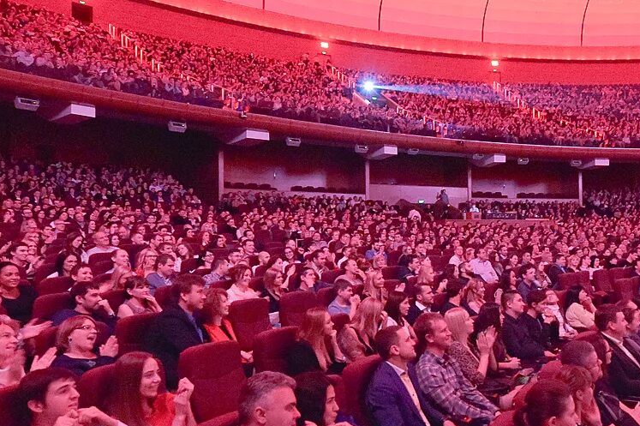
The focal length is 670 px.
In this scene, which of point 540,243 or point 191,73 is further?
point 191,73

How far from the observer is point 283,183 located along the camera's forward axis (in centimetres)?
1810

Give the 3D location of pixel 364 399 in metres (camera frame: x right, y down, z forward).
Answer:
(0.21, 0.84, 2.97)

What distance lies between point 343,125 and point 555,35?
992cm

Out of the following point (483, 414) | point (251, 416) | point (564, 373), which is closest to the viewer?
point (251, 416)

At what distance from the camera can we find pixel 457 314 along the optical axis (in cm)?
402

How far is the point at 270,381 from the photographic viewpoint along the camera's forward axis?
6.27ft

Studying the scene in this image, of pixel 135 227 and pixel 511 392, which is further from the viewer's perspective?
pixel 135 227

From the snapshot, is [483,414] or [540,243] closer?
[483,414]

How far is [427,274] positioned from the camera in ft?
24.0

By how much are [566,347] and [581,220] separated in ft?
52.6

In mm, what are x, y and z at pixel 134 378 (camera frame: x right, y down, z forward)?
(-623, 582, 2489)

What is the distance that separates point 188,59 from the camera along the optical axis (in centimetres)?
1726

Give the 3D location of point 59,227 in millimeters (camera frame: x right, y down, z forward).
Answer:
(-3366, 216, 9804)

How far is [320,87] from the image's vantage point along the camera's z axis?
718 inches

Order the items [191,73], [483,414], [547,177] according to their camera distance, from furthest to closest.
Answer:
1. [547,177]
2. [191,73]
3. [483,414]

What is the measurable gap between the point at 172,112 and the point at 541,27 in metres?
13.2

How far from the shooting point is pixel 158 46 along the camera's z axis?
55.8ft

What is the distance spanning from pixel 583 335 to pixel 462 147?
1349cm

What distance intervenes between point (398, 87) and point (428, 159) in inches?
94.2

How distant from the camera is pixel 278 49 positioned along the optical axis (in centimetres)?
1915

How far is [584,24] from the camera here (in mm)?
21255

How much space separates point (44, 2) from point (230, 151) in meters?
4.90
